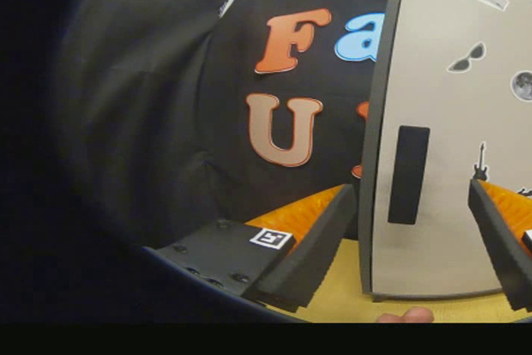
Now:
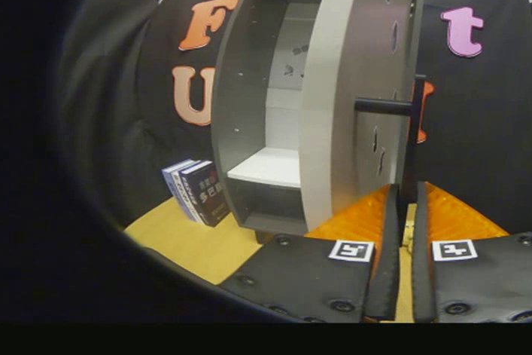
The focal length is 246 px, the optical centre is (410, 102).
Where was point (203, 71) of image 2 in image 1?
[291, 102]
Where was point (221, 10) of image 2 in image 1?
[308, 25]
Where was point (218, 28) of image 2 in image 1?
[307, 48]
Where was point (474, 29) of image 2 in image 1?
out of view
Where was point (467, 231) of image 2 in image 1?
on the gripper
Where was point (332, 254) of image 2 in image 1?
on the gripper
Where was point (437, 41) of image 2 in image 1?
out of view
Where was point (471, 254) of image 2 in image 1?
on the gripper
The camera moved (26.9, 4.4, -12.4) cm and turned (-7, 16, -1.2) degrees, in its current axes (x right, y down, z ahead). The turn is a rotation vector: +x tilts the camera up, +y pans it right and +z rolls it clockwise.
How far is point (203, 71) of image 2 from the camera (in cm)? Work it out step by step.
Same point in image 1: (291, 102)
Lens distortion: too large to triangulate
Depth ≈ 76.4 cm
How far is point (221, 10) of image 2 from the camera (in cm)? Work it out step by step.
Same point in image 1: (308, 25)
Lens distortion: too large to triangulate
Depth ≈ 79.5 cm
